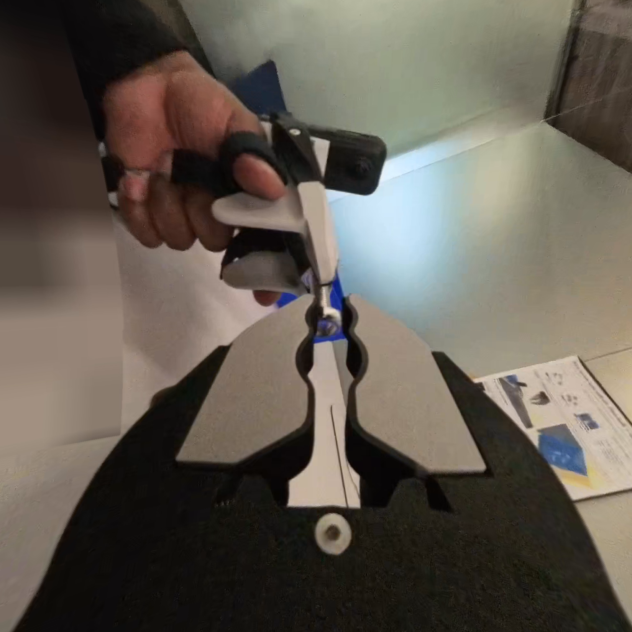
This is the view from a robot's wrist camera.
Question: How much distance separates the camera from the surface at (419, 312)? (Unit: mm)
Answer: It's 967 mm away.

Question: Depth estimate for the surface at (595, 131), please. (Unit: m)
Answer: Around 2.427 m.

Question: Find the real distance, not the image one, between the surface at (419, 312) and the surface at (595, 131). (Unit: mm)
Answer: Around 2866 mm, point to point.

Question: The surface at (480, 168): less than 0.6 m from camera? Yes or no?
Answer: No

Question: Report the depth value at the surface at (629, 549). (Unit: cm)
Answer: The surface at (629, 549) sits about 52.6 cm away.

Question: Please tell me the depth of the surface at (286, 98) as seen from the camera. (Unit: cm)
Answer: 121.3 cm or so.

